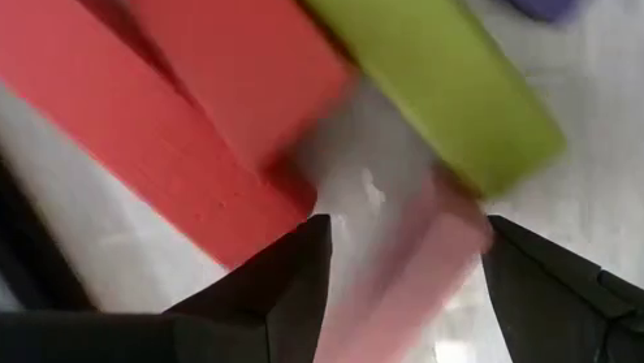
Tell me the distance from the viewpoint to the spot at pixel [623, 269].
about 116 millimetres
How far into the scene is the spot at pixel [102, 182], counting from the camera?
about 126 millimetres
Is the distance from the camera to the spot at pixel [194, 12] greater than the distance to the spot at pixel [401, 139]?
no
Length of the straight line joining the spot at pixel [102, 182] and the spot at pixel [623, 269]?
about 153 millimetres
Kindly provide the distance between the spot at pixel [194, 12] and the spot at pixel [401, 139].
about 57 millimetres
